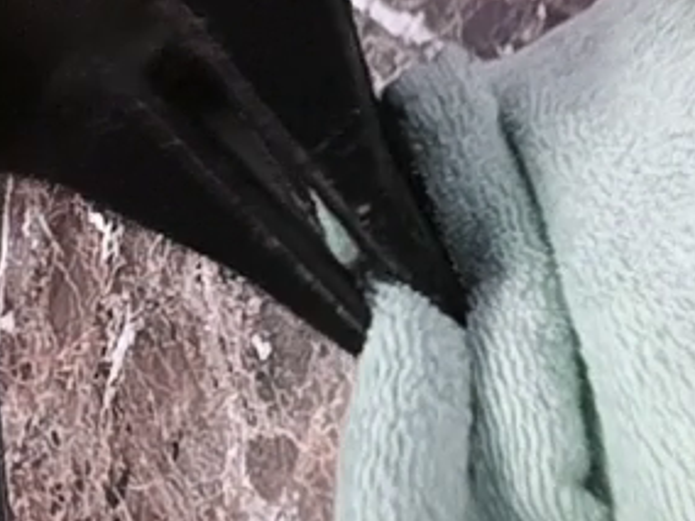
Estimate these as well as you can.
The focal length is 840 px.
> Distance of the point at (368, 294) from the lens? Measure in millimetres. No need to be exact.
About 132 millimeters.
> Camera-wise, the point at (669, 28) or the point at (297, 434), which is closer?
The point at (669, 28).
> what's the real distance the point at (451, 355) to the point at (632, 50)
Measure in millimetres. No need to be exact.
About 59 millimeters.
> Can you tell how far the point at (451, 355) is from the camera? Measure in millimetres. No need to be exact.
About 127 millimeters.
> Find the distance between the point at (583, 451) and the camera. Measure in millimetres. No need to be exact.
About 113 millimeters.
